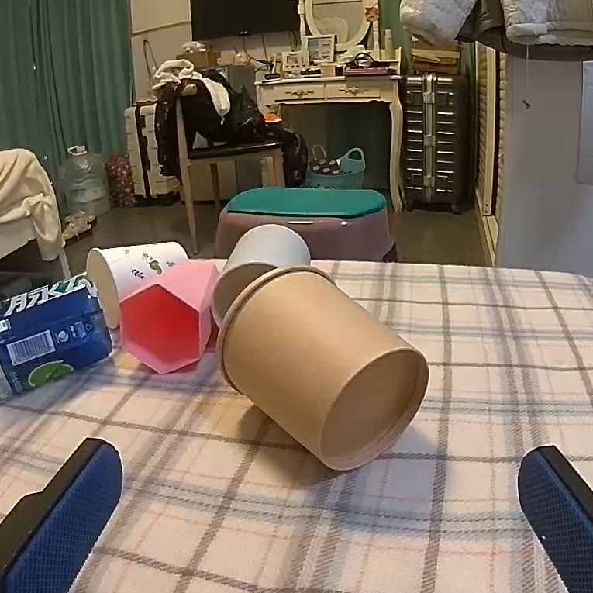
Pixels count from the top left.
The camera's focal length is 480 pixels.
<question>With two side-by-side cameras at this spot, which would have the smaller pixel offset between views: the white cup at (118, 270) or the brown paper cup at (303, 350)?</question>
<answer>The white cup.</answer>
<question>If the white cup at (118, 270) and the brown paper cup at (303, 350) were swept leftward together in the camera's view, which of the white cup at (118, 270) or the brown paper cup at (303, 350) would be at the back, liable to be bumped from behind?</question>
<answer>The brown paper cup.</answer>
<question>If the camera may only move in a straight line, which of the white cup at (118, 270) or the brown paper cup at (303, 350) is the longer trip to bump?</question>
<answer>The white cup.</answer>
<question>Which direction, left or right in the image, do you nudge the brown paper cup at (303, 350) to move it farther from the pink hexagonal cup at (165, 315)?</question>
<answer>Right.</answer>
<question>Suppose the pink hexagonal cup at (165, 315) stays put and the blue bottle at (27, 340) is blown toward it. Would the blue bottle at (27, 340) drift to the right in the photo?</question>
<answer>Yes.</answer>
<question>After a quarter turn to the left, which edge would the blue bottle at (27, 340) be closer to, the bottom or top?</question>
<answer>Bottom.</answer>
